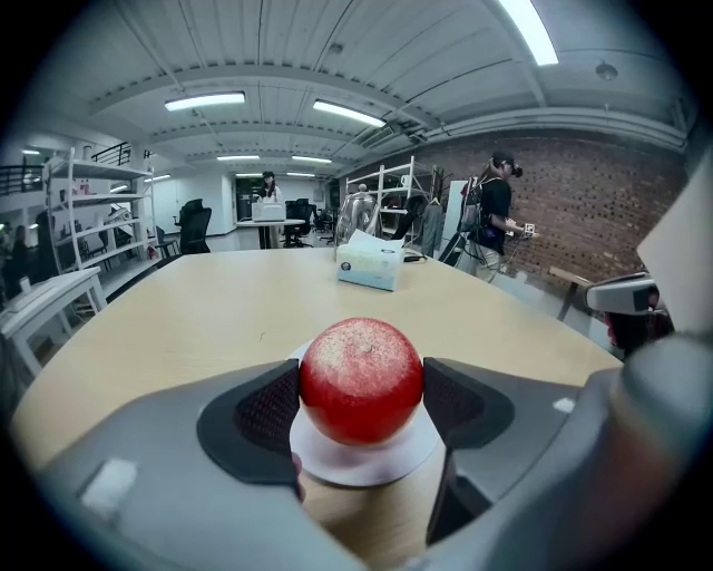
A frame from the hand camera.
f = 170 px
depth from camera for the point at x=314, y=143
Use a full sentence.
Looking through the camera, the point at x=314, y=143 is about 365 cm away.

How far is it from the point at x=314, y=143 over to the point at x=505, y=288? Use a full sentence.
The distance from the point at x=314, y=143 to the point at x=505, y=288 is 529 cm.

Is the point at x=408, y=354 or the point at x=505, y=288 the nearer one? Use a full sentence.
Measured from the camera, the closer of the point at x=408, y=354 and the point at x=505, y=288 is the point at x=408, y=354.

Range to the point at x=382, y=363? Tell me briefly.
The point at x=382, y=363 sits 8 cm from the camera.

Please tell me whether the point at x=246, y=222 or the point at x=320, y=157 is farther from the camera. Use a full sentence.
Between the point at x=246, y=222 and the point at x=320, y=157, the one lying at greater depth is the point at x=320, y=157.

